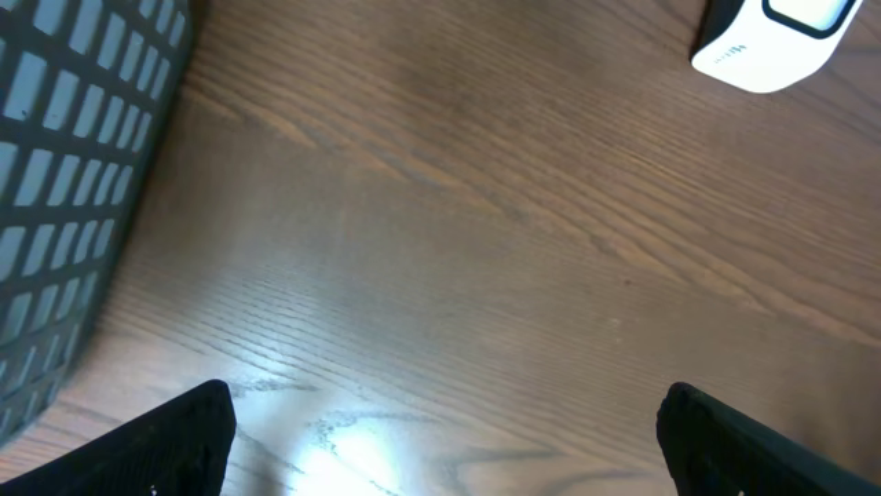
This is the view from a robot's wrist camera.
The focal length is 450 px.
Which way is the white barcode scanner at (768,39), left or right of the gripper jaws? right
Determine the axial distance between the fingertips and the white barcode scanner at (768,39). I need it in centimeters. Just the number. 31
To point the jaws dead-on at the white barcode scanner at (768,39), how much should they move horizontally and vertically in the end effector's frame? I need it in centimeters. right 26 and up 7
